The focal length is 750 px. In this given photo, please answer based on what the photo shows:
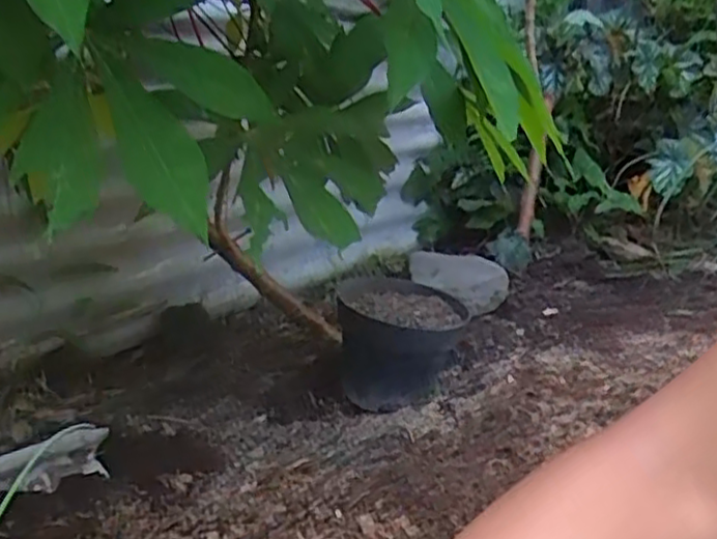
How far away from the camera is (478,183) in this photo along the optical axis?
6.351ft

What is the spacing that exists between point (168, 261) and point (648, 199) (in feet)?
4.148

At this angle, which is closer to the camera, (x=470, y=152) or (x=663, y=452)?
(x=663, y=452)

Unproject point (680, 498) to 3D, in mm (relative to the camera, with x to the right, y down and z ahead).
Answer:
(129, 91, 298)

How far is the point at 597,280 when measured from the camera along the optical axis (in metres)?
1.727

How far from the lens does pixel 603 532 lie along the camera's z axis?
0.986 ft

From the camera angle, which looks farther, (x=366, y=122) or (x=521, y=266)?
(x=521, y=266)

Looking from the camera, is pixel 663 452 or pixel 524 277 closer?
pixel 663 452

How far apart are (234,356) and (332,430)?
0.817 ft

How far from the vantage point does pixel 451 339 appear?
1.058m

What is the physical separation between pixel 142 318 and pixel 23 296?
0.191 metres

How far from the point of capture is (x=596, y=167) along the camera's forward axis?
1.958m

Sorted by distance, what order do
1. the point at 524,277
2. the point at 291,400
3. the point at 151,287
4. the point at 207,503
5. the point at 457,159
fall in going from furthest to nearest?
1. the point at 457,159
2. the point at 524,277
3. the point at 151,287
4. the point at 291,400
5. the point at 207,503

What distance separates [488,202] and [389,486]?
1.046 m

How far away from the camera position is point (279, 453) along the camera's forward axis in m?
0.951

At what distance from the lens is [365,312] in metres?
1.116

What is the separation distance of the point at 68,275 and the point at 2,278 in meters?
0.131

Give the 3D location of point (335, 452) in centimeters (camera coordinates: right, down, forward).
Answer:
(-2.9, 22.9, 93.5)

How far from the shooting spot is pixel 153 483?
2.811 ft

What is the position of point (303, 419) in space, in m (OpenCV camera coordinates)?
(-0.078, 0.211, 1.052)

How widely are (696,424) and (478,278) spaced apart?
4.068 feet

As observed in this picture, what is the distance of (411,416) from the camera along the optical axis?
101.9cm

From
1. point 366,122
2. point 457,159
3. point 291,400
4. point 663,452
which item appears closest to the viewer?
point 663,452
